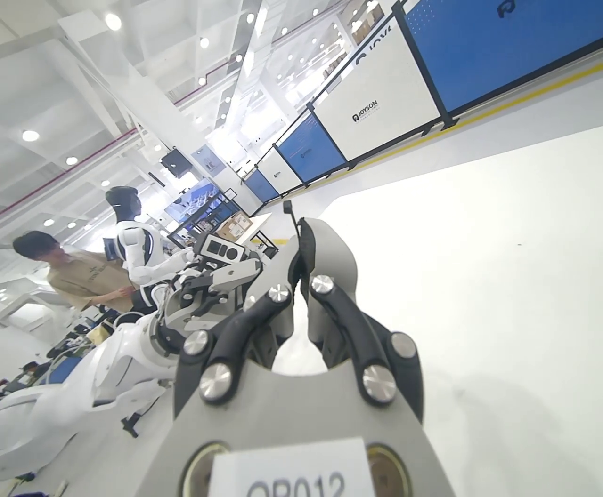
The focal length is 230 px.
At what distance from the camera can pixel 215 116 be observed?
555.1 centimetres

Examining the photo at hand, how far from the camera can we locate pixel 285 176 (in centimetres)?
426.0

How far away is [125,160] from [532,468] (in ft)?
22.900

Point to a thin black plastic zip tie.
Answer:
(288, 206)

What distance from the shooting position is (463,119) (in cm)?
193.5

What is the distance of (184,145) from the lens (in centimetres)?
445.5

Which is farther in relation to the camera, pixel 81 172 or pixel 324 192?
pixel 81 172

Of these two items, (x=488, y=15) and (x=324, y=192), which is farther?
(x=324, y=192)

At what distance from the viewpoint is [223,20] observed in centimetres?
426.6

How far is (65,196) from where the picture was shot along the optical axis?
4686 mm

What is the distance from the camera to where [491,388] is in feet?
0.579

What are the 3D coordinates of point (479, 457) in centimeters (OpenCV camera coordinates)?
(12.7, 15.9, 15.3)

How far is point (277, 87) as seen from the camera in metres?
5.366

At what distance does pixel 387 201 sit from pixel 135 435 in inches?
113.20

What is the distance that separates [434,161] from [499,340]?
1.951m

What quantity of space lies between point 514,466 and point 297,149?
150.67 inches

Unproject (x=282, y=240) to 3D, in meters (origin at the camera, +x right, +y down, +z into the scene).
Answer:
(-0.283, 0.005, 2.836)

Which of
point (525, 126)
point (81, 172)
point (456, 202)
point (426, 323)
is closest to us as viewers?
point (426, 323)
